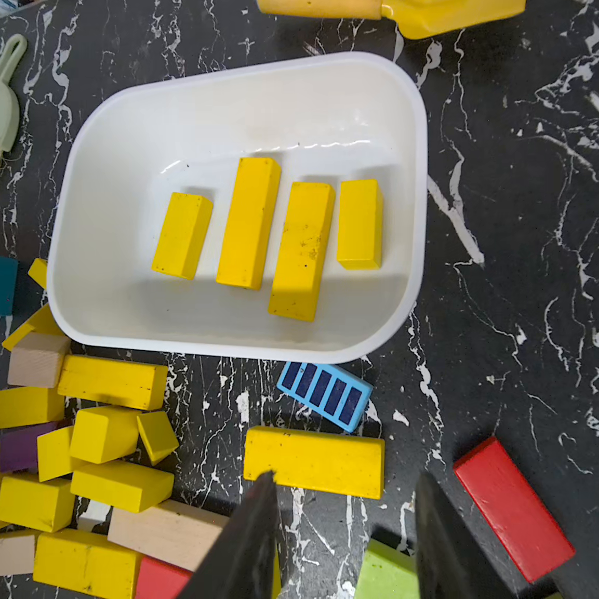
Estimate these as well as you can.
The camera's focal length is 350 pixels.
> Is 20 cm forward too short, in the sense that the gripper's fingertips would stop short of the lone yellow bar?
nope
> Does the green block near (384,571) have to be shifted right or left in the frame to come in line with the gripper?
left
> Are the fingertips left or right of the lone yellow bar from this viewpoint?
right
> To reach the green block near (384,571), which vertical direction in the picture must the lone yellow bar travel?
down
